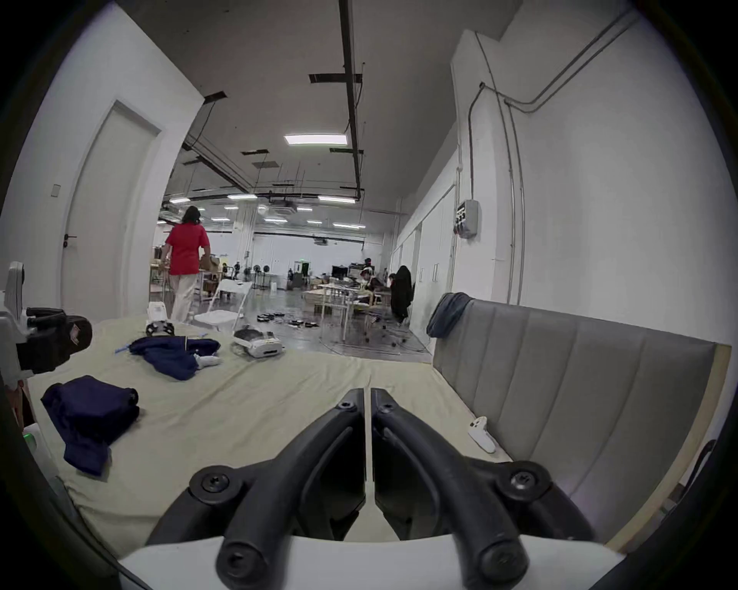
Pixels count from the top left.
Q1. Need depth of the spot at <533, 153> from the camera.
A. 154 cm
B. 77 cm
A1. A.

Q2. which is deeper the spot at <509, 411> or the spot at <449, 249>
A. the spot at <509, 411>
B. the spot at <449, 249>
A2. B.

Q3. What's the distance to the spot at <257, 430> from the camera position?
A. 83 cm
B. 10 cm
C. 42 cm
D. 21 cm
A3. C.

Q4. Depth reading at the spot at <417, 270>?
A. 1197 cm
B. 446 cm
C. 731 cm
A4. B.

Q5. If you measured straight from the spot at <509, 411> to the spot at <335, 324> with a ruler, what would you get?
A. 382 cm
B. 579 cm
C. 878 cm
A5. A.

Q6. Give me the range from the camera to the spot at <233, 418>.
A. 11 cm
B. 87 cm
C. 43 cm
D. 22 cm
A6. C.

Q7. i need the depth for the spot at <335, 324>
A. 413 cm
B. 870 cm
A7. A.

